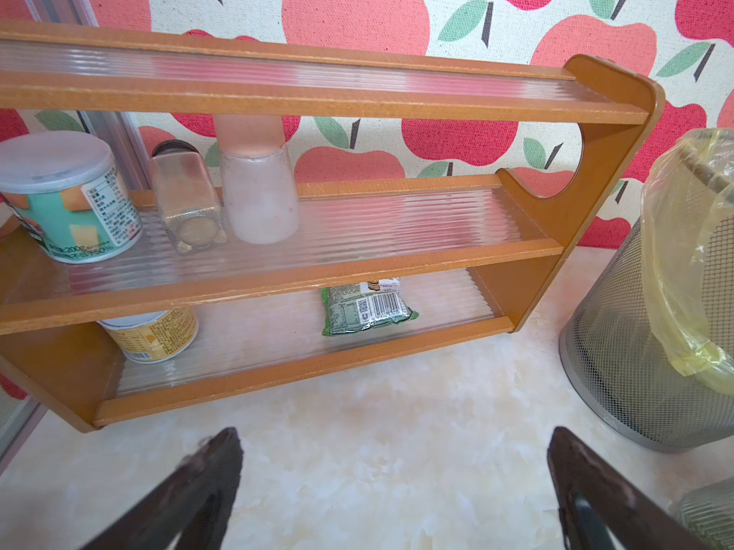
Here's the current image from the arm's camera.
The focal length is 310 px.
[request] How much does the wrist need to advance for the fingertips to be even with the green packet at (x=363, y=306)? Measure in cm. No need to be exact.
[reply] approx. 27 centimeters
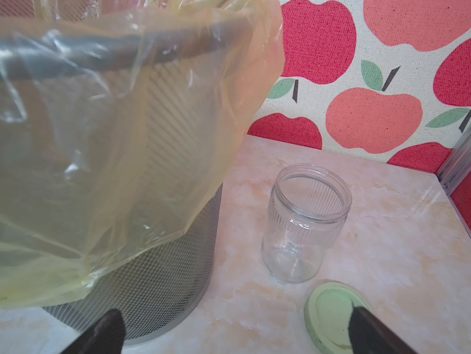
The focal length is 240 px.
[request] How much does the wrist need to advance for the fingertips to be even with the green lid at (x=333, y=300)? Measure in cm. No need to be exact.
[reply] approx. 14 centimeters
